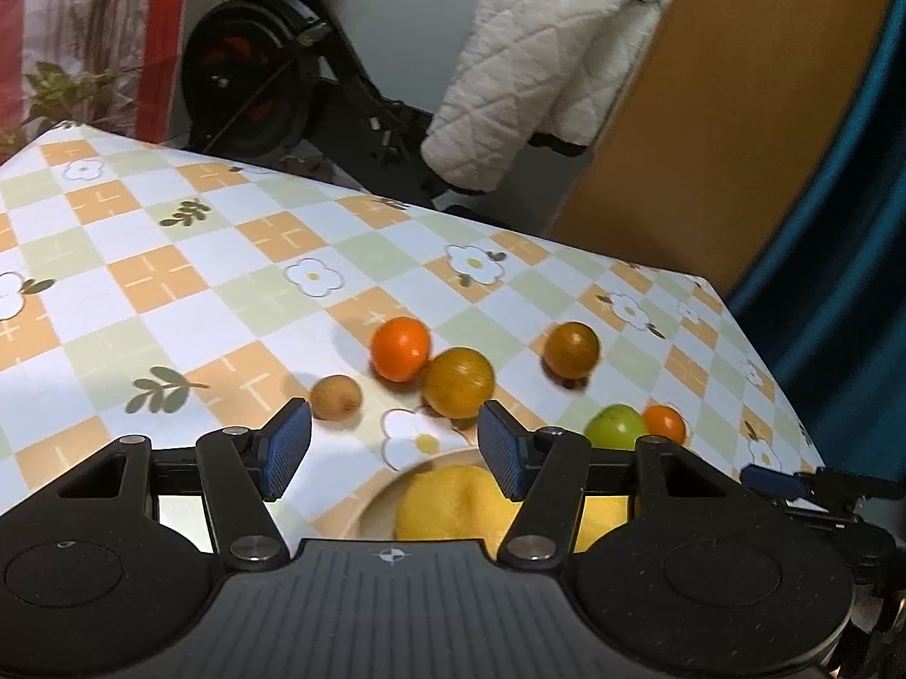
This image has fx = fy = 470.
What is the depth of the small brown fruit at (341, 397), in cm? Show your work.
Actual size ≈ 2.8 cm
Edges: (309, 397), (362, 397)
Size in pixels = 362 - 309 = 53 px
Distance from the camera = focal length × actual size / size in pixels = 470 × 2.8 / 53 = 24.8 cm
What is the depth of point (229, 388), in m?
0.252
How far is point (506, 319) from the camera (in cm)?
37.8
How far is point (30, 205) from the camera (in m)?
0.298
